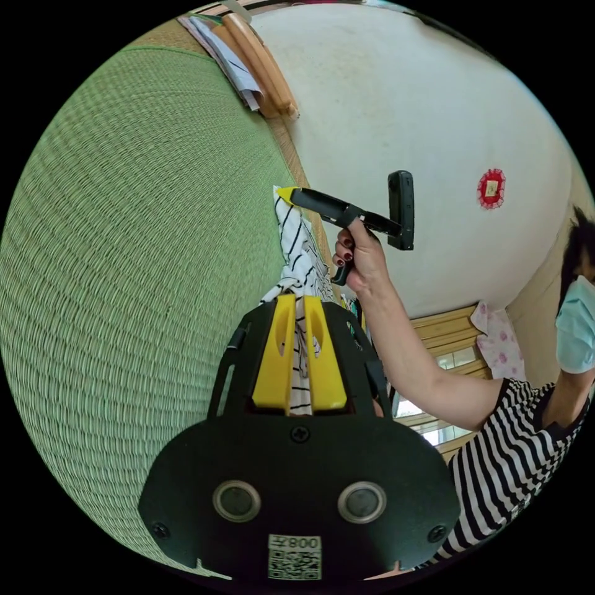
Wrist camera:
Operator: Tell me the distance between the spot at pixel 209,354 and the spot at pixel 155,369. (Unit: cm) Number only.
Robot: 4.6
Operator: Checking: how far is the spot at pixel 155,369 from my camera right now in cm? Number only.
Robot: 7.6
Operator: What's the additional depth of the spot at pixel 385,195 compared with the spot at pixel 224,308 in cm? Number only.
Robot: 64.5
